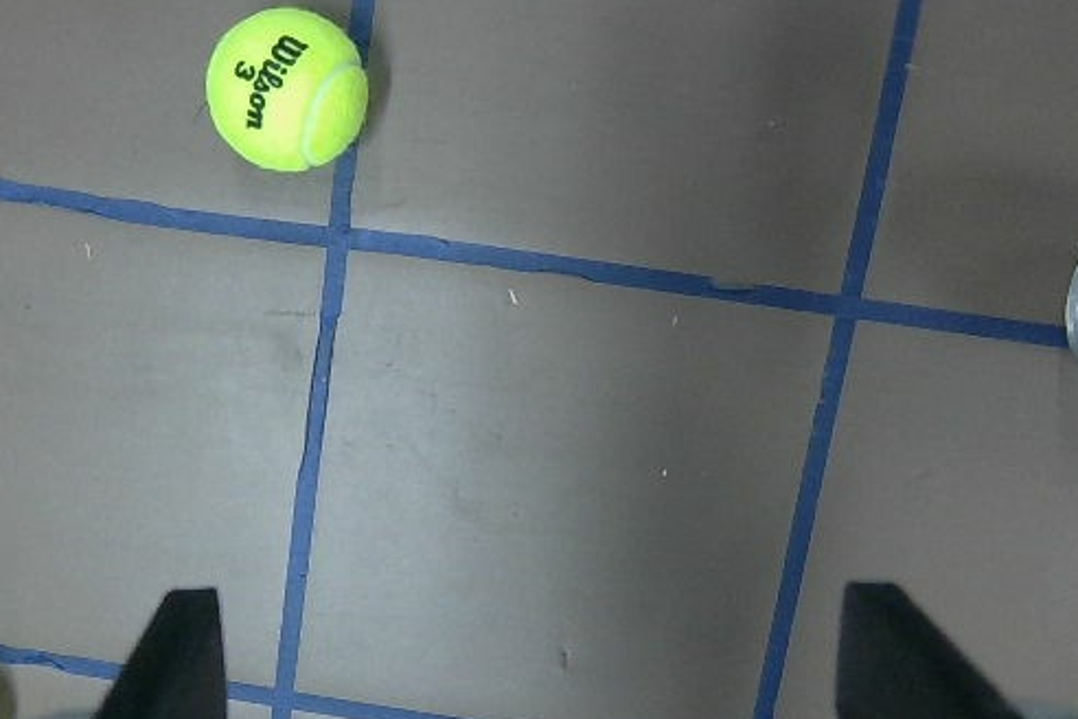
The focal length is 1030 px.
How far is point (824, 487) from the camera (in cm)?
48.6
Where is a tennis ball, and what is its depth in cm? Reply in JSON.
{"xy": [285, 77], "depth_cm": 40.5}
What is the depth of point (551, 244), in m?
0.473
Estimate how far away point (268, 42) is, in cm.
40.6
